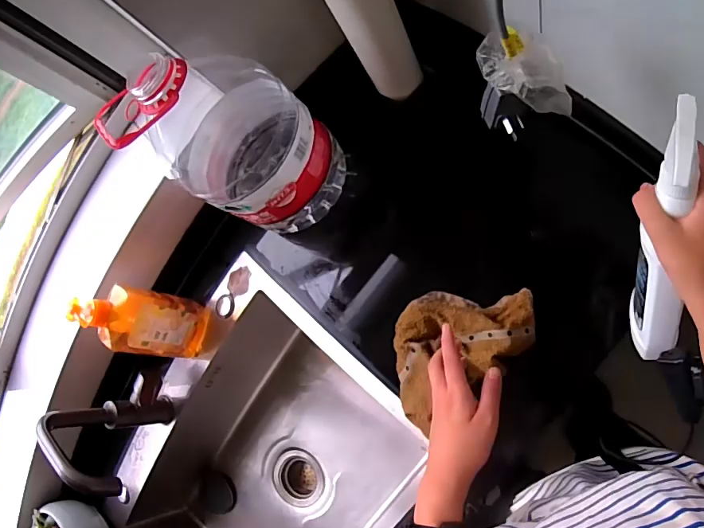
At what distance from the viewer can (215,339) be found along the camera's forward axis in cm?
77.9

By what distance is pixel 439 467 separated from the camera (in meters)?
0.422

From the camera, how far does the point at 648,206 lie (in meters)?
0.330

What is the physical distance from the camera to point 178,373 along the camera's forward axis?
2.670ft

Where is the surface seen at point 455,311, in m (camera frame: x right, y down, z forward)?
(0.129, 0.060, 0.602)

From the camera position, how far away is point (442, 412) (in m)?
0.454

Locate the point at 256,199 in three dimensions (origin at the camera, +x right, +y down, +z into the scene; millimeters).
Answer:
(-122, -84, 609)

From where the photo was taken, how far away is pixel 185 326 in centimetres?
73.2

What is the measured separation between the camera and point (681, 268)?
12.35 inches

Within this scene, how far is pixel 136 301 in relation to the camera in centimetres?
64.3

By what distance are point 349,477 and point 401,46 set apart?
2.356ft

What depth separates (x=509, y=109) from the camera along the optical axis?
438 millimetres

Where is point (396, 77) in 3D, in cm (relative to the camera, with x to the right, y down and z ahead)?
(4.7, -27.5, 68.7)

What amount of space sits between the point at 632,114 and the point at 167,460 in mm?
924
